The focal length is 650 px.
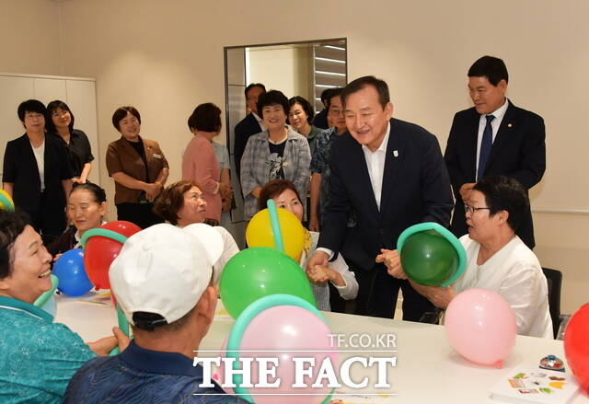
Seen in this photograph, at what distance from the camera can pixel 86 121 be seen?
270 inches

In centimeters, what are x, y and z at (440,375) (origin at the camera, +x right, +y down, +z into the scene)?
(42, 50, 187)

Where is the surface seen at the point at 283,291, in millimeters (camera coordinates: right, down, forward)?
(-33, 282, 2049)

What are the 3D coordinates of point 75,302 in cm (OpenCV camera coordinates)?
(-96, 44, 284)

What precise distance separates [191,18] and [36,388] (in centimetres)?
517

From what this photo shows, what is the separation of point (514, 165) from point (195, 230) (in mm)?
2151

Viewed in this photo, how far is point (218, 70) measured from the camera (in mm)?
6137

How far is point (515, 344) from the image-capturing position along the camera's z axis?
205 cm

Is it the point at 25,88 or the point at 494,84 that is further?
the point at 25,88

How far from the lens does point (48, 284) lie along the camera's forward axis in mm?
1925

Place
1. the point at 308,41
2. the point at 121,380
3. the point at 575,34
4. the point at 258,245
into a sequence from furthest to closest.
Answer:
the point at 308,41, the point at 575,34, the point at 258,245, the point at 121,380

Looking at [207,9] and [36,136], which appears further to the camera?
[207,9]

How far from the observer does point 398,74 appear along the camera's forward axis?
17.0ft

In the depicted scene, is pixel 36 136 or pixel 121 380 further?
pixel 36 136

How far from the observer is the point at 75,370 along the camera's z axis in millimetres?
1579

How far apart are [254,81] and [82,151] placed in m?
1.74

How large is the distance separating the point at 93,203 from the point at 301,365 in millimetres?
2386

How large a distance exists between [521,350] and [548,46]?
316 cm

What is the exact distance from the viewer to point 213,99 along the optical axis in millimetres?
6199

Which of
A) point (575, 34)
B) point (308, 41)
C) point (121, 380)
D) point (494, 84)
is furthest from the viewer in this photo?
point (308, 41)

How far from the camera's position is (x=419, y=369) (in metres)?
1.92

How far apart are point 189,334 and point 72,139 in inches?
189

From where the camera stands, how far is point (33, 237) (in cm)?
186
